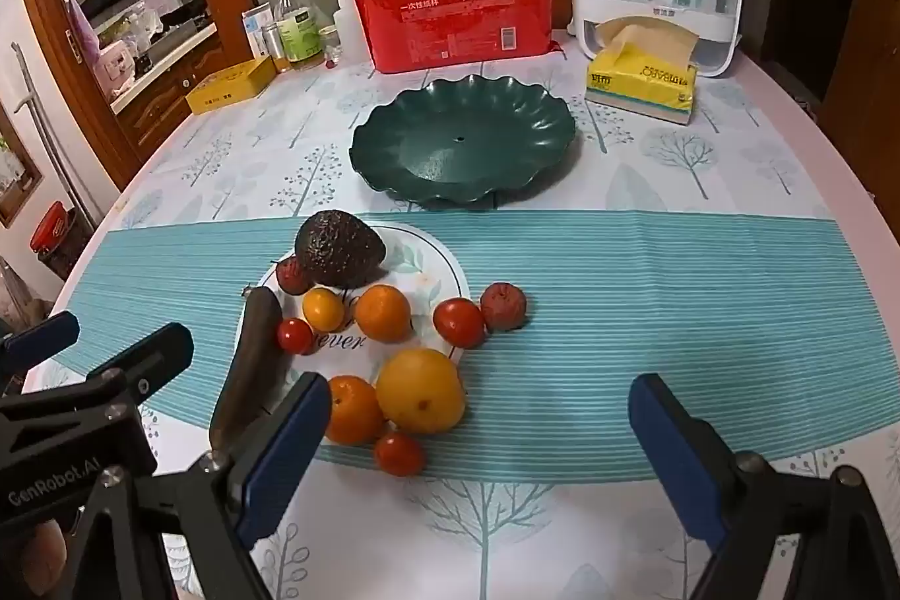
> If a list named the lychee @ (503, 307) as the bulky one and the dark avocado @ (338, 247) as the compact one, would the list contain an error?
yes
> Does the yellow tissue pack @ (644, 71) sit sideways between the blackened banana @ (248, 365) and the image's left edge?
no
> Is it true that the yellow tissue pack @ (644, 71) is closer to the camera than the tomato @ (459, 322)?
no
> Does the blackened banana @ (248, 365) fail to be farther from the camera than the yellow tissue pack @ (644, 71)?
yes
